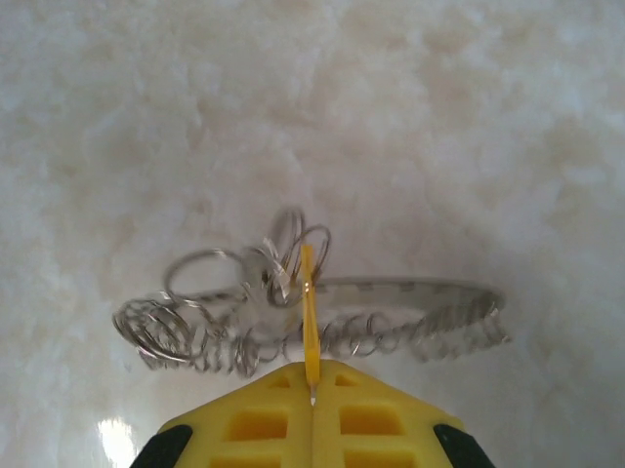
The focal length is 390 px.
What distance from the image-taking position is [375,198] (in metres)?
0.258

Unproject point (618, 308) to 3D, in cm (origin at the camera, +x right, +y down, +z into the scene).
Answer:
(17.4, 4.0, 21.6)

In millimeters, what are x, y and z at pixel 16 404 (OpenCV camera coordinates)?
(-171, 96, 220)

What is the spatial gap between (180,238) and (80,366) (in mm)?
96

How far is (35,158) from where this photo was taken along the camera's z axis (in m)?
0.297

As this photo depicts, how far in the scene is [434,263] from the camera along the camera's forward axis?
0.236 metres

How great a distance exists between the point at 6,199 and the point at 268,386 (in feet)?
1.002

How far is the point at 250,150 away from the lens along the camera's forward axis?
284 mm

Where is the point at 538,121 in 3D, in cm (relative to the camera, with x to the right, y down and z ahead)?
(16.3, -8.4, 27.4)

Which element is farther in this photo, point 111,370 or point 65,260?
point 65,260

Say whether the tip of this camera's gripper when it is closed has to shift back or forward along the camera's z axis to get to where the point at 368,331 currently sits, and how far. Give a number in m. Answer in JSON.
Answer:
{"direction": "forward", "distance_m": 0.128}

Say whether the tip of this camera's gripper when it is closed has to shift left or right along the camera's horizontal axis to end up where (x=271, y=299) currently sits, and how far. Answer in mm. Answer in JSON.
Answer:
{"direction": "left", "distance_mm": 25}

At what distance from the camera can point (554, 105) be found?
279 millimetres

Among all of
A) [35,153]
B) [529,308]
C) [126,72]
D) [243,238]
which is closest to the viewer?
[529,308]

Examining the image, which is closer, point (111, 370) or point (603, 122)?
point (111, 370)

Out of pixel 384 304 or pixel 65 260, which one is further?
pixel 65 260

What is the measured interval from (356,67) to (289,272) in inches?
7.18

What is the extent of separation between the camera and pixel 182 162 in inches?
11.19

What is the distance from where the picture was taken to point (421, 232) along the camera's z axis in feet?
0.805

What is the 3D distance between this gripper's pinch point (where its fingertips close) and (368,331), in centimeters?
13.3

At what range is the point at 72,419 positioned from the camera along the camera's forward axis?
0.213m

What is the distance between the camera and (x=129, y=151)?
293 millimetres

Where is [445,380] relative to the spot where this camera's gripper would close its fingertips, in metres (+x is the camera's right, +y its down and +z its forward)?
(0.072, 0.042, 0.114)

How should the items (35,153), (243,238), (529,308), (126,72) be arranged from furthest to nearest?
(126,72), (35,153), (243,238), (529,308)

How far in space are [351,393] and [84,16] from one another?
448mm

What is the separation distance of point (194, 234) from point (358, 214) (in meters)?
0.110

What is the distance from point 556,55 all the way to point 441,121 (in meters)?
0.115
